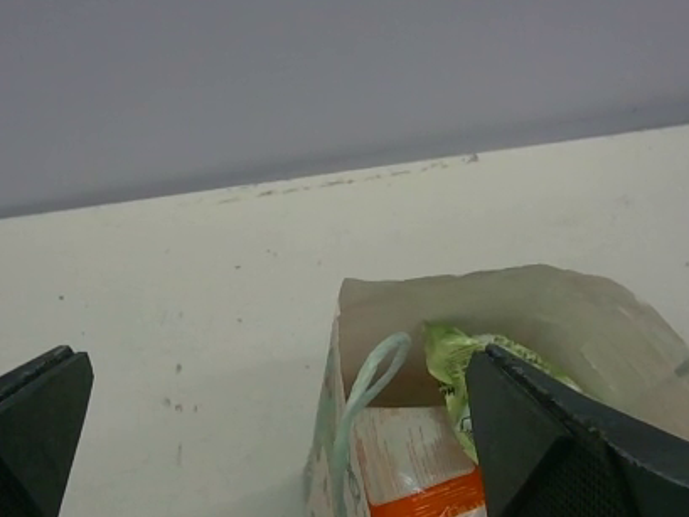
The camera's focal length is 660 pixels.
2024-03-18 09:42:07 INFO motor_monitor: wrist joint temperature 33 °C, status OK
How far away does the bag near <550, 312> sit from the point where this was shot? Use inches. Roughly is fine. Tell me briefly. I'd say 14 inches.
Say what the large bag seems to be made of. Paper
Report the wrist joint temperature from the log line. 33 °C
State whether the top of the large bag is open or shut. Open
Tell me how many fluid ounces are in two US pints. There are 32 US fluid ounces in two US pints.
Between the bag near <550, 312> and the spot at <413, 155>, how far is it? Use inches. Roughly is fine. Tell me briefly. That's roughly 16 inches.
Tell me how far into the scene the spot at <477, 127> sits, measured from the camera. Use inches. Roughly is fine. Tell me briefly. Somewhere near 29 inches.
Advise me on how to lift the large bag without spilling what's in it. Keep it upright and lift it gently, supporting its base if the contents are heavy.
